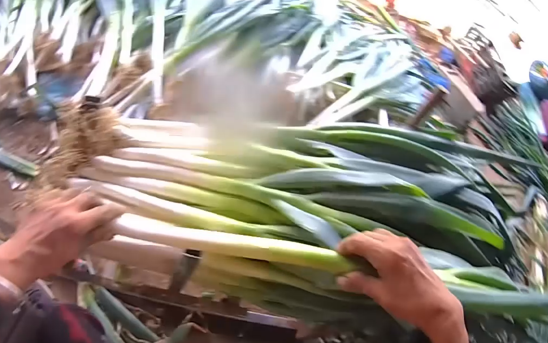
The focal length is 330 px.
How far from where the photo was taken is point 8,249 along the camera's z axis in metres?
0.24

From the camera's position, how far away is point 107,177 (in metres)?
0.51

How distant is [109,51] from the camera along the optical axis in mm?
980

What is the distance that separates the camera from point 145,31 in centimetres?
105.4

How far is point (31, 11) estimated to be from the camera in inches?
38.48

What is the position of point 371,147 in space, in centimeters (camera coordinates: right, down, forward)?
(17.0, -4.4, 55.8)

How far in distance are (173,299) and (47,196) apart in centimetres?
35.8

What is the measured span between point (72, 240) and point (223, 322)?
1.847 ft

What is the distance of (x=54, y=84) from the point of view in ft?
2.96

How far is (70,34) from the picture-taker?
96.8 centimetres

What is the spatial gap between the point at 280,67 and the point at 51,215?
1016 millimetres

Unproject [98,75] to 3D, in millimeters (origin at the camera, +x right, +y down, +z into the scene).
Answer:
(-535, -322, 922)

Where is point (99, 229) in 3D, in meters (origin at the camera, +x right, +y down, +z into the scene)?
(-0.188, 0.062, 0.324)

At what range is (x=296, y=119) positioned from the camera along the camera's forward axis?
1.10m

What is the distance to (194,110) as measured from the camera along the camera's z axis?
1000 mm
